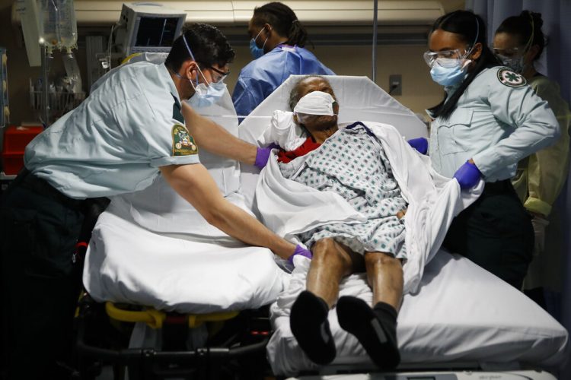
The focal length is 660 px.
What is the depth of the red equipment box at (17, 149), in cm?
379.7
